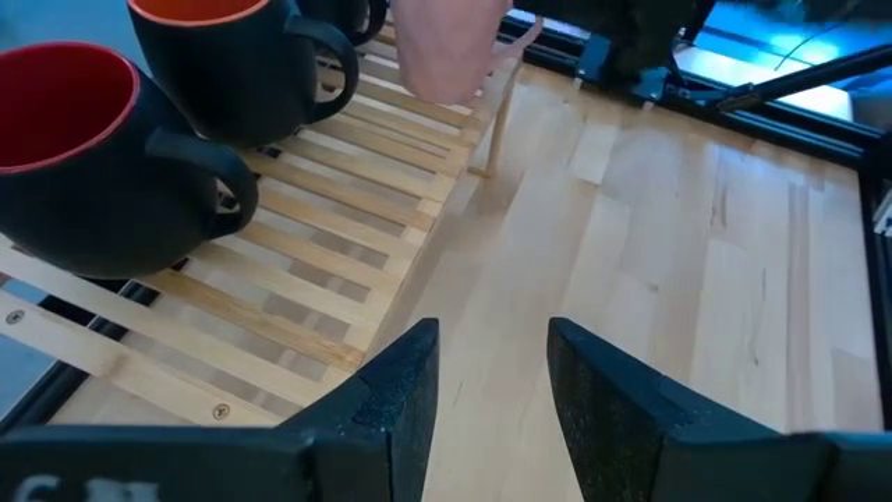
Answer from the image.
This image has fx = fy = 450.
Prompt: Side offset from my fingertips to the mug at [109, 169] (inches)? No need to be exact. Digits only. Positive means left.
Response: +6

Prompt: How far past the fingertips, in the pointing direction, is the handle at [209, 155] (inches)? No need to be exact. Digits only.
Response: 5

Prompt: The handle at [209, 155] is on the left or the right of the end effector?
Response: left

Prompt: How far forward of the tool tip is the mug at [109, 169], along the tool axis (inches)? No need to be exact. Digits only.
Response: 4

